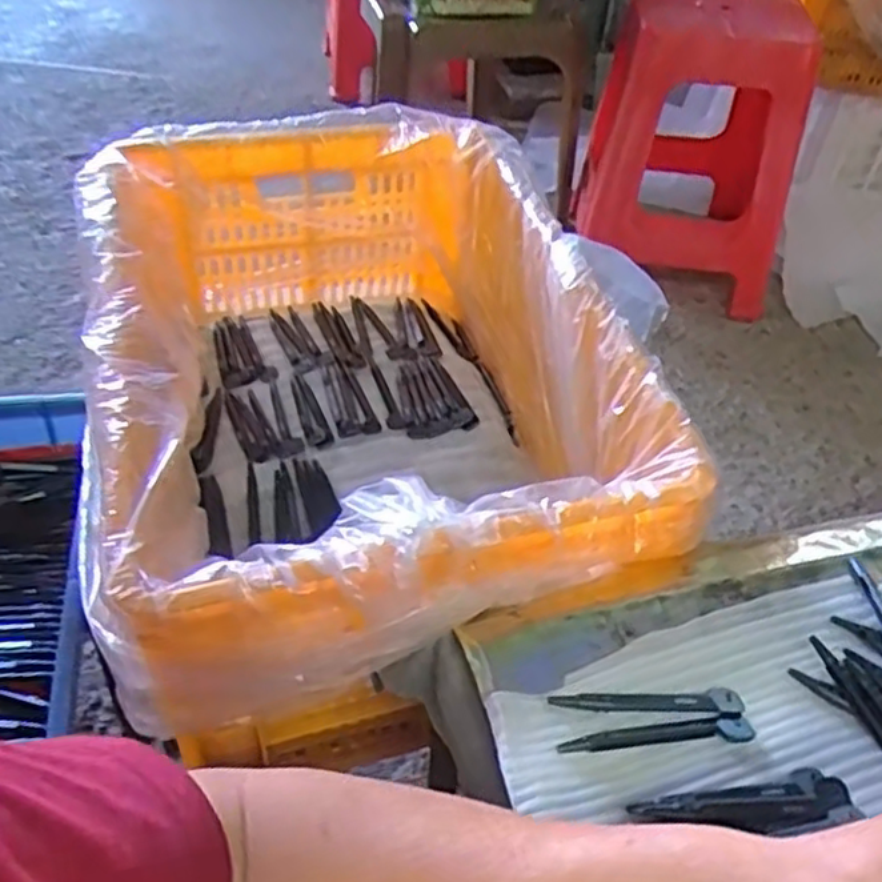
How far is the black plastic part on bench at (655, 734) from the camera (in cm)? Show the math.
Endpoints: (556, 745), (755, 733)
Real size ≈ 9.7 cm
Size in pixels = √((755 − 556)² + (745 − 733)²) = 199 px
Focal length ≈ 860 px
Depth = focal length × real size / size in pixels = 860 × 9.7 / 199 = 41.9 cm
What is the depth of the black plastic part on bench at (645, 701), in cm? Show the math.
Endpoints: (547, 700), (743, 701)
Real size ≈ 9.8 cm
Size in pixels = √((743 − 547)² + (701 − 700)²) = 196 px
Depth = focal length × real size / size in pixels = 860 × 9.8 / 196 = 43.0 cm
